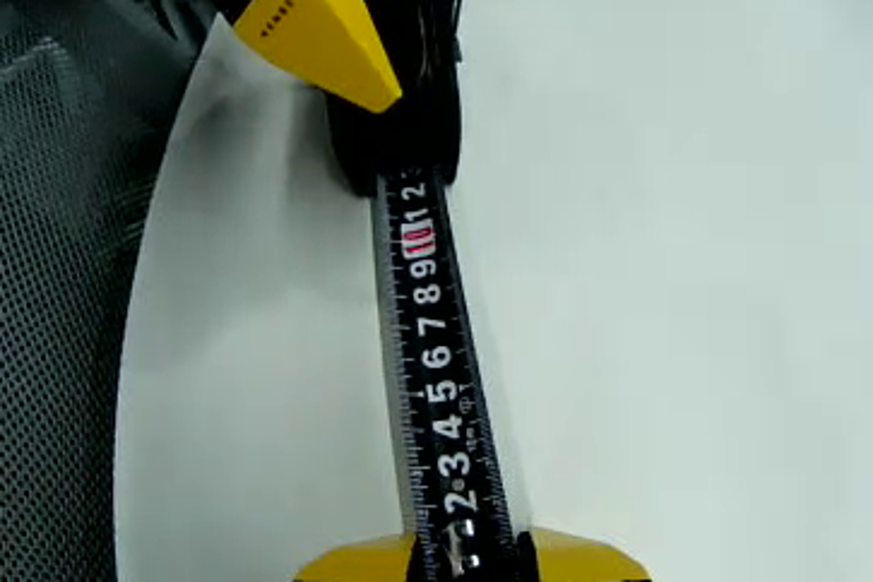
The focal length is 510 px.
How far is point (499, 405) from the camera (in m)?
0.14
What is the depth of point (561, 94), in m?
0.20
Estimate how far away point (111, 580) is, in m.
0.14
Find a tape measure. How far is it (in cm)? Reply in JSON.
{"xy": [455, 499], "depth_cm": 11.9}
